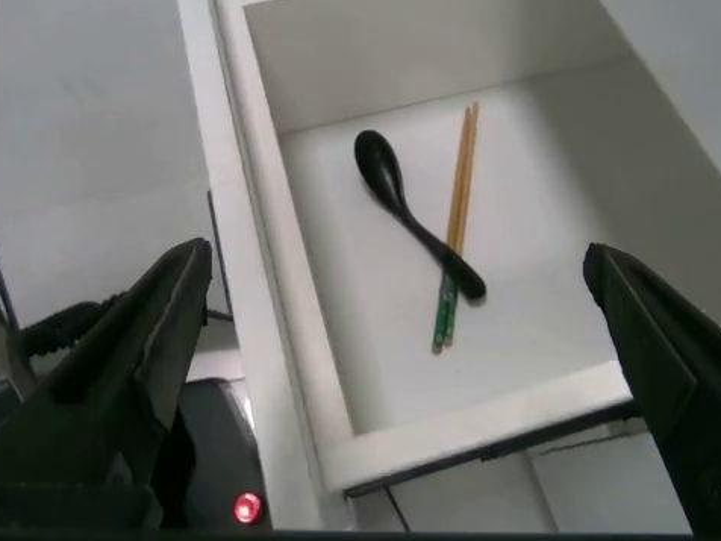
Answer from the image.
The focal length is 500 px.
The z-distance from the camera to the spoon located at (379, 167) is 16 inches.
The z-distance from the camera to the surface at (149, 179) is 37 inches.
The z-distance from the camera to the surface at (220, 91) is 11 inches.
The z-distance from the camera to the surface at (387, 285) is 16 inches.
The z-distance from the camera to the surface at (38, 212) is 36 inches.
